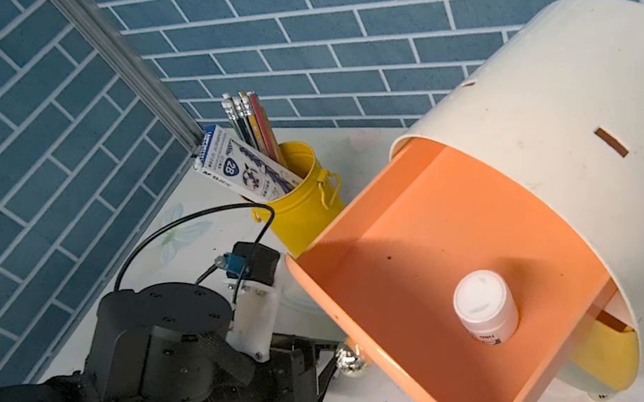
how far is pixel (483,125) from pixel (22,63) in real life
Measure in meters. 0.727 m
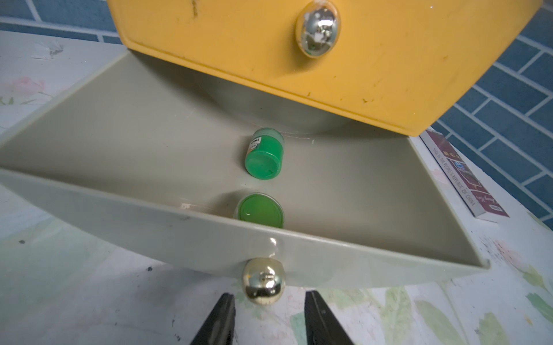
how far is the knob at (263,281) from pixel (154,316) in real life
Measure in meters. 0.089 m
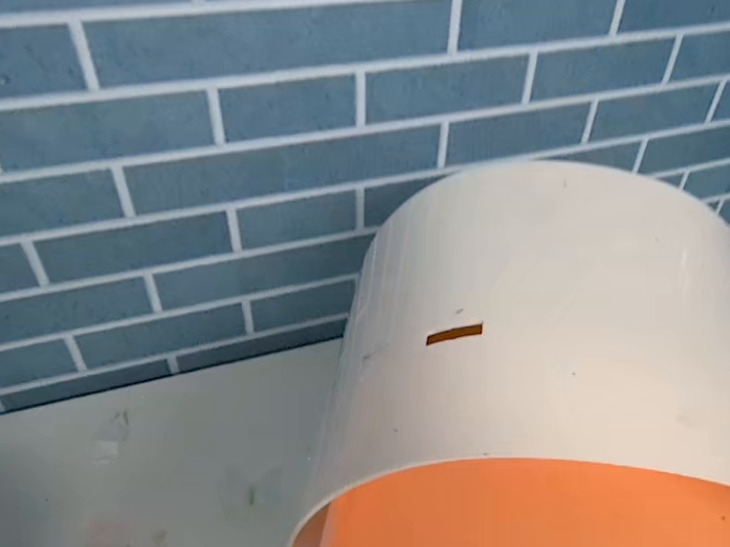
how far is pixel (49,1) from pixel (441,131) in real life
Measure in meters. 0.249 m
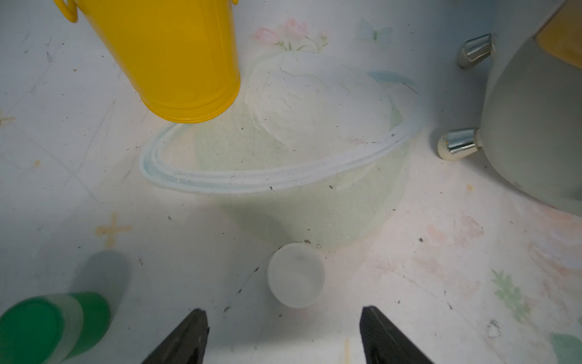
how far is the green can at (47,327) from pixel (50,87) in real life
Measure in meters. 0.188 m
